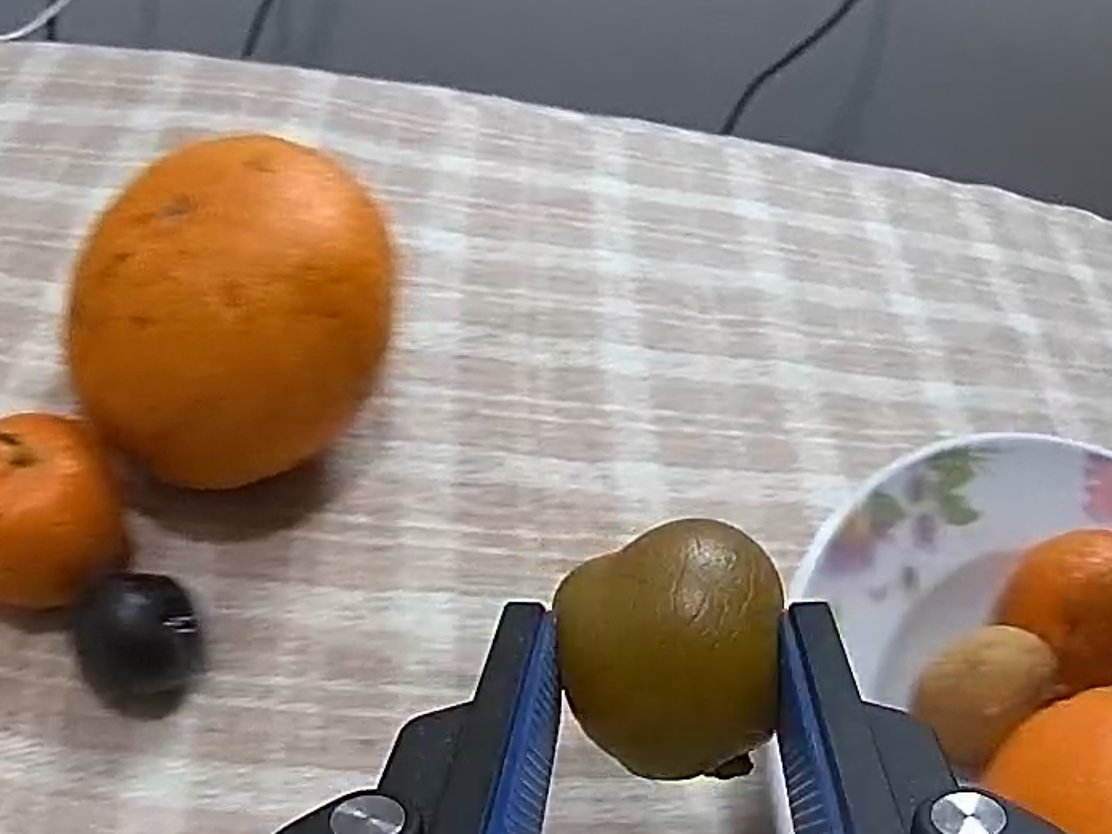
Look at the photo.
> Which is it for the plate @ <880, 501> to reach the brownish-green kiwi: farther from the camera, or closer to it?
Closer
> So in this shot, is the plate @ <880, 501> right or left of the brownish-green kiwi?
Right
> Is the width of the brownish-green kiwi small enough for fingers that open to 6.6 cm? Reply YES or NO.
YES
